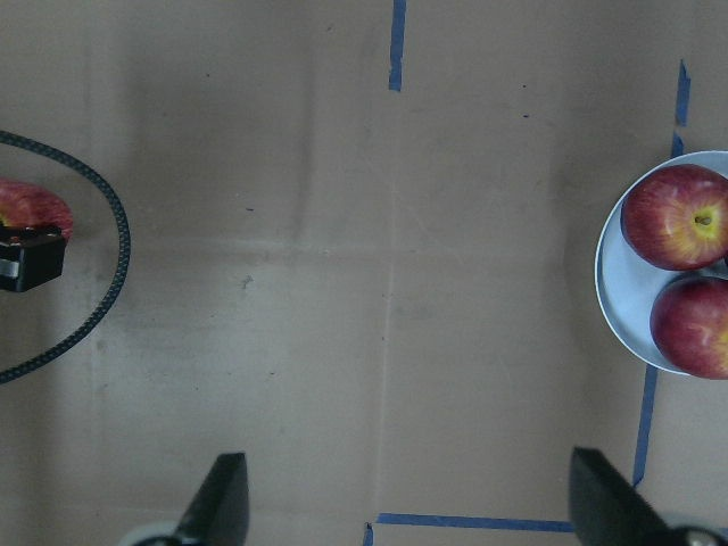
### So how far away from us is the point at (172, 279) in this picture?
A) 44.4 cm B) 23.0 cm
A)

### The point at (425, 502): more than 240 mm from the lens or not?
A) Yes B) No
A)

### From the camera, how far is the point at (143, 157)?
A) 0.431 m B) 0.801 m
A)

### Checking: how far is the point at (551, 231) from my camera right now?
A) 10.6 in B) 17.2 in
B)

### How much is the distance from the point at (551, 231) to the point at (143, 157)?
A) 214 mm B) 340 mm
B)

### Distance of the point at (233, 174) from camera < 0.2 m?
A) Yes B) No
B)

